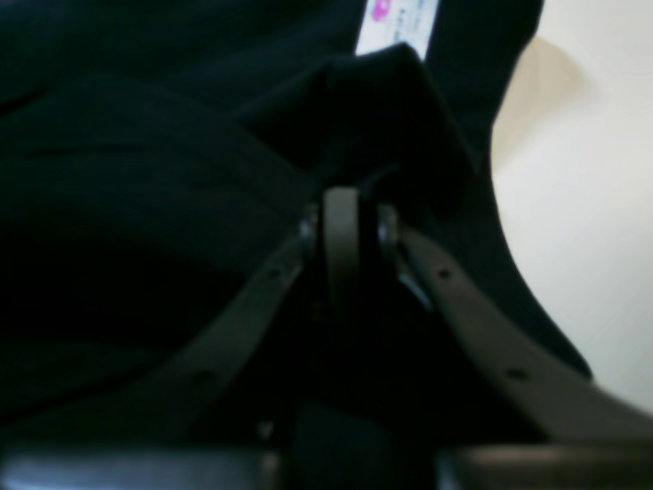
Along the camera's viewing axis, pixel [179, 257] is 136 millimetres out.
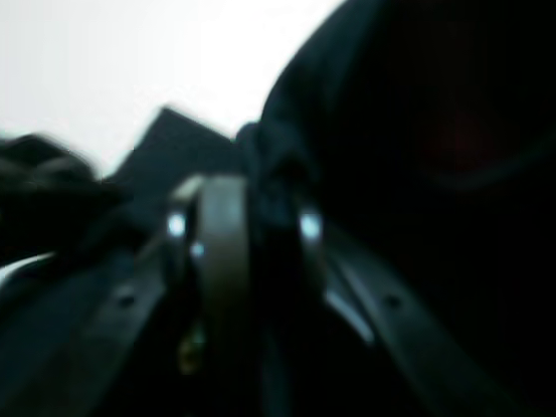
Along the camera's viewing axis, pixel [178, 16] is 336 millimetres out.
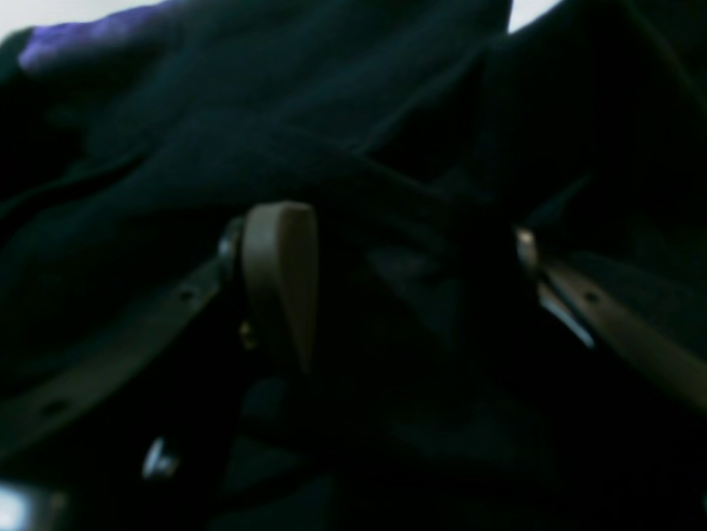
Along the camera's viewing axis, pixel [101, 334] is 131 millimetres out.
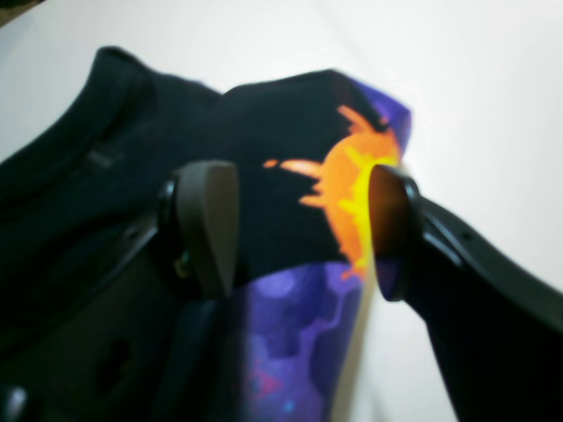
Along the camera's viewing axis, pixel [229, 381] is 117 millimetres out.
